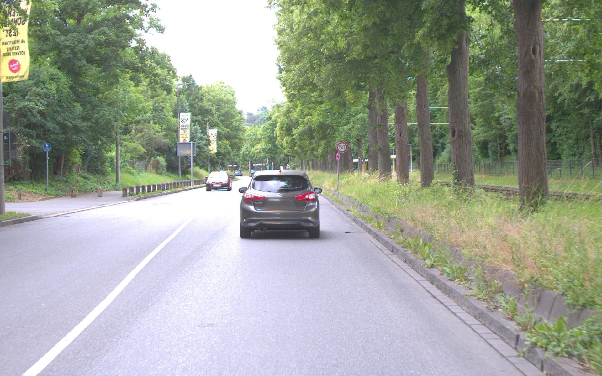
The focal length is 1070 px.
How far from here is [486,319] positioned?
10817mm

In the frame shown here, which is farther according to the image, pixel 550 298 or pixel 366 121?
pixel 366 121

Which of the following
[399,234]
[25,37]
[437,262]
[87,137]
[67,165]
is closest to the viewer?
[437,262]

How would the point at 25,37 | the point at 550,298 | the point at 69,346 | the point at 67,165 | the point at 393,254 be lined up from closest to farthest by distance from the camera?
the point at 69,346
the point at 550,298
the point at 393,254
the point at 25,37
the point at 67,165

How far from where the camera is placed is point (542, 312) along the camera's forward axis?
9343 mm

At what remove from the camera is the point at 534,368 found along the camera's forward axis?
8324 millimetres

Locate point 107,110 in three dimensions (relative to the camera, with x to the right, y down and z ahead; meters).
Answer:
(-10.82, -4.16, 60.77)

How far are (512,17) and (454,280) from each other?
1273 centimetres

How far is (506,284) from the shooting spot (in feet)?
38.9

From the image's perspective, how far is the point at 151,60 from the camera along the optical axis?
204ft

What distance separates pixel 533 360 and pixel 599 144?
6167 centimetres

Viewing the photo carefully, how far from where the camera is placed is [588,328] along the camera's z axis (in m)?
8.65

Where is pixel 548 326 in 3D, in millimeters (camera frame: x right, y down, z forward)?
(2123, 1208, 9152)

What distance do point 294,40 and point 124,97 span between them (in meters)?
31.4

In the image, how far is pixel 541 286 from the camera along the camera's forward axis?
1034 cm

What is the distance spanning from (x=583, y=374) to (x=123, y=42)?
57828 mm

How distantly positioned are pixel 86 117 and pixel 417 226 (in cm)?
4118

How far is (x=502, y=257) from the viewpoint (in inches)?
438

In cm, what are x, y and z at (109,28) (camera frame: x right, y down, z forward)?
(-1087, -889, 6163)

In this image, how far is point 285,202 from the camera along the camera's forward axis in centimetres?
2255

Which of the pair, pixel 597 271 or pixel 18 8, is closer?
pixel 597 271

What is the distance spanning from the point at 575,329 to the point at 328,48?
101 ft

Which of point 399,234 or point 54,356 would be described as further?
point 399,234
